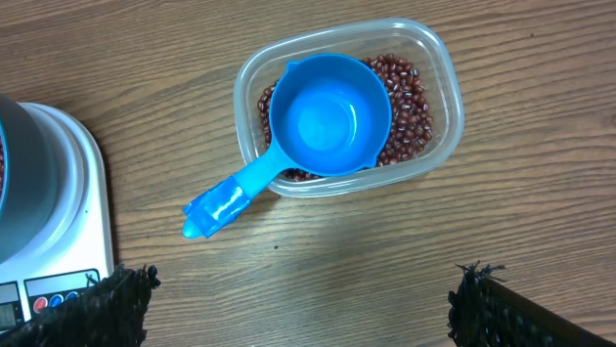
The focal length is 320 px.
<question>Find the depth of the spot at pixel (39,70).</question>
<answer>It's 0.317 m away.</answer>
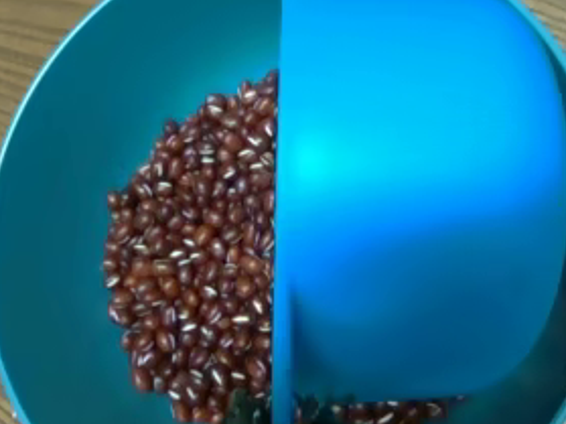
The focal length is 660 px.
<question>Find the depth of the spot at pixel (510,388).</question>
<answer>It's 0.179 m away.</answer>
